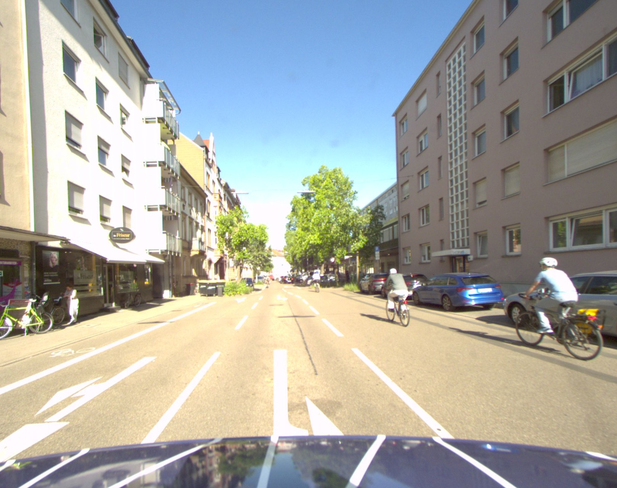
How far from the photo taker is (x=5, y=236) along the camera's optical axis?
303 inches

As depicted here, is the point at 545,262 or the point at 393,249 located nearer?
the point at 545,262

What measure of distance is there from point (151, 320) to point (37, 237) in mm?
5450

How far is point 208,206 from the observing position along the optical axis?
3813 cm

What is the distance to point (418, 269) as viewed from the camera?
2568cm

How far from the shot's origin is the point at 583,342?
5.64m

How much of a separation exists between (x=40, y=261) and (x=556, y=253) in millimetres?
19341

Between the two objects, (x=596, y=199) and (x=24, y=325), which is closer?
(x=24, y=325)

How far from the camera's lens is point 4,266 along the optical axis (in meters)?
8.43

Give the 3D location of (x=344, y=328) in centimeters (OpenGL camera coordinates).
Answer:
(103, -261, -965)

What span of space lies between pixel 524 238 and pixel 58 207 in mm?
19274

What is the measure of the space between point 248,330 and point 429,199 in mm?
18852

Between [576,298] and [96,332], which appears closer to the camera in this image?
[576,298]

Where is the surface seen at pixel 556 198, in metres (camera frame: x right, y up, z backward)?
(9.44, 1.63, -13.63)

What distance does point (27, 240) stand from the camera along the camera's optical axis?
27.7ft

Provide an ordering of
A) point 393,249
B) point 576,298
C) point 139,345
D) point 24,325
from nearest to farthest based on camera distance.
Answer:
point 576,298
point 139,345
point 24,325
point 393,249

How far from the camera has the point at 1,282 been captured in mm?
9268

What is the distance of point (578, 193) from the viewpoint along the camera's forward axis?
12683 millimetres

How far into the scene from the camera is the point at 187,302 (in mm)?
20326

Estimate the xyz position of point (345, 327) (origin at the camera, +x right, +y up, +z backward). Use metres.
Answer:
(1.08, -2.61, -9.69)

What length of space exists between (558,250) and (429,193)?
10.9m

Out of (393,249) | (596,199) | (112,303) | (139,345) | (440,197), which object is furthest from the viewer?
(393,249)

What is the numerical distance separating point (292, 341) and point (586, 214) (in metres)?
11.9
